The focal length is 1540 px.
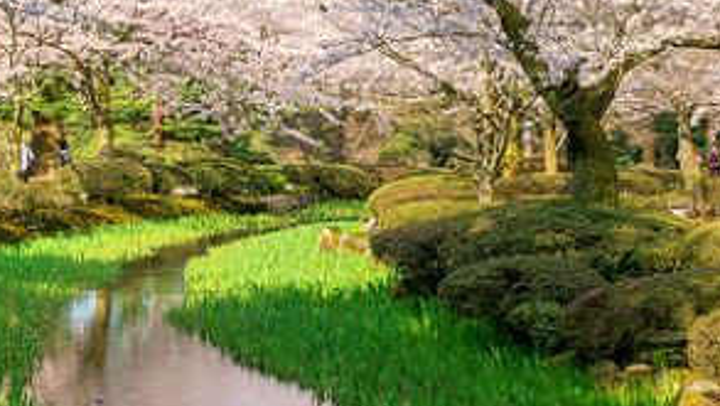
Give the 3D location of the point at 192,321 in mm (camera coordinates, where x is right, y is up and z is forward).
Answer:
(-1922, -1356, 17618)

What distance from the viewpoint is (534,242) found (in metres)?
16.6

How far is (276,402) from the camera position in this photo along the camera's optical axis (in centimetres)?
1293

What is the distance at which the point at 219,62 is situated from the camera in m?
38.5

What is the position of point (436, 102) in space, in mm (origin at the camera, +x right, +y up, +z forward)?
(1951, 2588, 39491)

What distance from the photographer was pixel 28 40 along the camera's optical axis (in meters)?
33.5

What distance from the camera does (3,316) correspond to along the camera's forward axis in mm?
16985

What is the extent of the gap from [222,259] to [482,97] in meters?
5.27

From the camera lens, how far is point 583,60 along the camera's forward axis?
20091 millimetres

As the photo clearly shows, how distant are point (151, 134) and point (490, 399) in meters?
36.7

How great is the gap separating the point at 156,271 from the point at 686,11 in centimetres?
985

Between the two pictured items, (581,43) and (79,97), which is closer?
(581,43)

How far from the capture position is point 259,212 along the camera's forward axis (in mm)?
41725

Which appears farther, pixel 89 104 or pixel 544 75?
pixel 89 104

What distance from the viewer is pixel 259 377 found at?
14269 millimetres

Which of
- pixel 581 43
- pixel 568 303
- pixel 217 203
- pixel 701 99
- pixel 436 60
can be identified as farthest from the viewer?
pixel 217 203

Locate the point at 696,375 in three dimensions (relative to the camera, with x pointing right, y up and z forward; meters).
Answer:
(2.57, -1.32, 11.83)

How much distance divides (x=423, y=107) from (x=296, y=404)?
3276cm

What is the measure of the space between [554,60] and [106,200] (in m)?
18.1

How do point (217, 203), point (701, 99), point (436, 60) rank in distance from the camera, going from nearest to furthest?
point (436, 60) < point (701, 99) < point (217, 203)

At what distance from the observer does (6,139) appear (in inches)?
2000

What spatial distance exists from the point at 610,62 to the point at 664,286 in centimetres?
587

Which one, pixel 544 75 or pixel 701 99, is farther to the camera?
pixel 701 99
